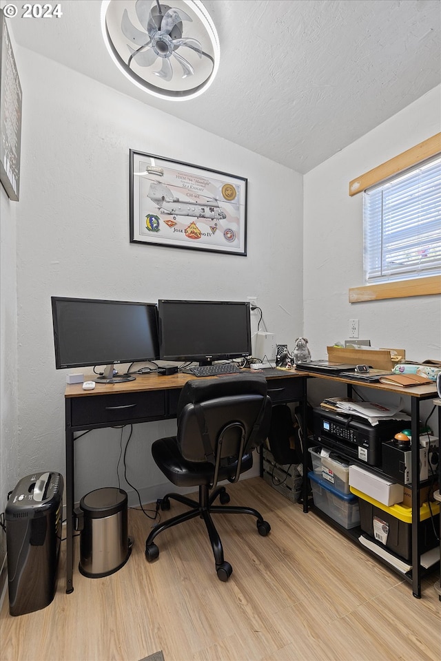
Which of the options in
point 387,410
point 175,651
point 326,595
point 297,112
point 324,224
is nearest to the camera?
point 175,651

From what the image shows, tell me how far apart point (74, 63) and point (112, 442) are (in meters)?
2.34

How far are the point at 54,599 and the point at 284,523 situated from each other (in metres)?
1.24

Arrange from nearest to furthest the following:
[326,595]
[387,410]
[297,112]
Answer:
[326,595]
[387,410]
[297,112]

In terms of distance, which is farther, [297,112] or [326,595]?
[297,112]

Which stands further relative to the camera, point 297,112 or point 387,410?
point 297,112

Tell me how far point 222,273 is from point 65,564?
199 cm

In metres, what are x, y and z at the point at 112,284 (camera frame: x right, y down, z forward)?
(-0.71, -0.30, 1.98)

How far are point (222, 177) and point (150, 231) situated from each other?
28.9 inches

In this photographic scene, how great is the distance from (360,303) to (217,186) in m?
1.37

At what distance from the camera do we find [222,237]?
2.32 metres

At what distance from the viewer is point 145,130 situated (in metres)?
2.06

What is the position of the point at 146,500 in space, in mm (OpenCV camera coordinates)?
(-510, 1173, 2078)

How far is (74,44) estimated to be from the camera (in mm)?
1664

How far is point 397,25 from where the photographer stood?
1.42 m

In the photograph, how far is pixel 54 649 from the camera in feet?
3.66

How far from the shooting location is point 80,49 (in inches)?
66.6

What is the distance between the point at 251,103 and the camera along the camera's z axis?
77.2 inches

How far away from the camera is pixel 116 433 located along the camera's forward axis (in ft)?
6.58

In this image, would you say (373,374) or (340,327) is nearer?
(373,374)

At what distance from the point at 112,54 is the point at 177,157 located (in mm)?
739

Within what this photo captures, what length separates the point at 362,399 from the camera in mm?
2119

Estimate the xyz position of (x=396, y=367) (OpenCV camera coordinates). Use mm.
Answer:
(997, 209, 1711)
